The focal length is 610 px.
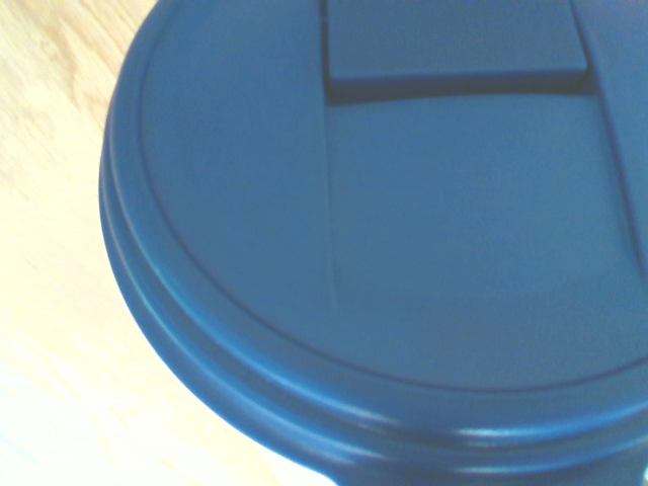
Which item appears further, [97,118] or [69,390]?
[69,390]

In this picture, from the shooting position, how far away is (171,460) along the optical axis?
46.8 cm

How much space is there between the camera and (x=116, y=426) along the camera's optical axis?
1.412 ft

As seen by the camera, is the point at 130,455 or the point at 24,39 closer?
the point at 24,39

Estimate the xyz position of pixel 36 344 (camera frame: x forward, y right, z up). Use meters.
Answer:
(0.374, -0.174, -0.065)

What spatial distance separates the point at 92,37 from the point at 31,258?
129 mm

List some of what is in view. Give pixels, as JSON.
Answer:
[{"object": "blue lid", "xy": [385, 224]}]

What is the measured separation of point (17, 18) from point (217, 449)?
0.33 metres

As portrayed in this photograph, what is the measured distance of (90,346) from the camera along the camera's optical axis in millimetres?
391

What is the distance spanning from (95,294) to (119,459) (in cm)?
14.8

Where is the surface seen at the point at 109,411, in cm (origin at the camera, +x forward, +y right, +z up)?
(42.1, -14.6, -11.9)

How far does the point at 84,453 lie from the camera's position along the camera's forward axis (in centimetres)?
43.2

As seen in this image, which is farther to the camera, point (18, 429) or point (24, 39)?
point (18, 429)

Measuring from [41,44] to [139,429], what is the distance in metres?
0.27

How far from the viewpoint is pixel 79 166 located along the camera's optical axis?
0.33m

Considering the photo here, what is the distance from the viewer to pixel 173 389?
43.1 centimetres

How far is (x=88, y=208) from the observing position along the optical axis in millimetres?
340

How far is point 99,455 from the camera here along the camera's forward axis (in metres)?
0.44
